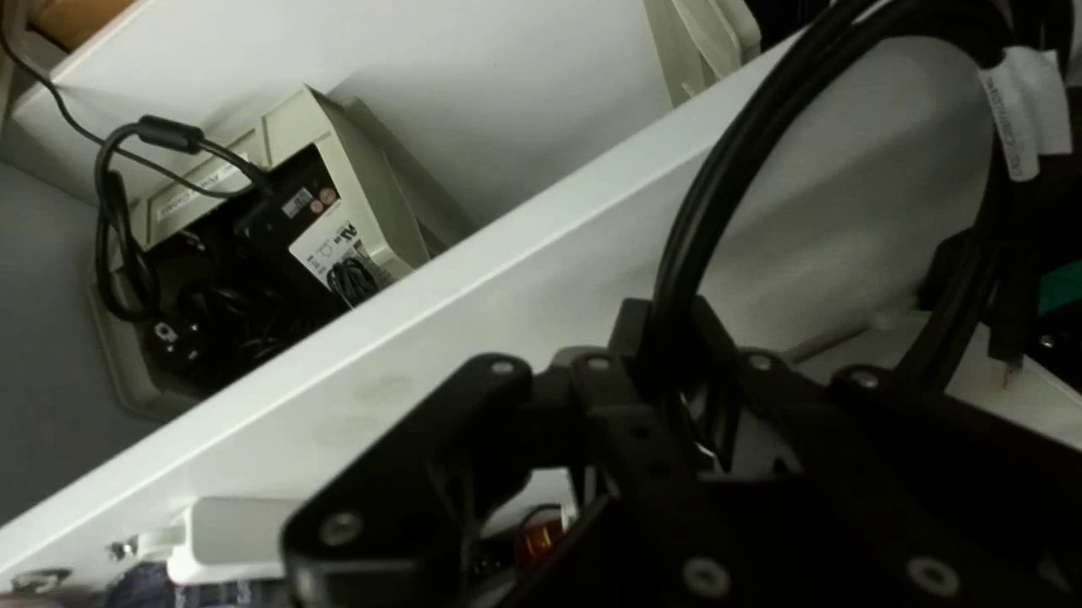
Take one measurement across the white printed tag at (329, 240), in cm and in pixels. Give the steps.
Actual size ≈ 2.9 cm
Endpoints: (312, 224), (346, 256)
Apparent size = √((346 - 312)² + (256 - 224)²) = 47 px
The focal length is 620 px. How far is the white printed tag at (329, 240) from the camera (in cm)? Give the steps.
Depth = focal length × actual size / apparent size = 620 × 2.9 / 47 = 38.3 cm
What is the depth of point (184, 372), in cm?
40.6
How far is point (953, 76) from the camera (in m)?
0.181
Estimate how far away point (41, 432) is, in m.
0.344
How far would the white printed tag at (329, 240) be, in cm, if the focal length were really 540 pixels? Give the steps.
Depth = focal length × actual size / apparent size = 540 × 2.9 / 47 = 33.3 cm
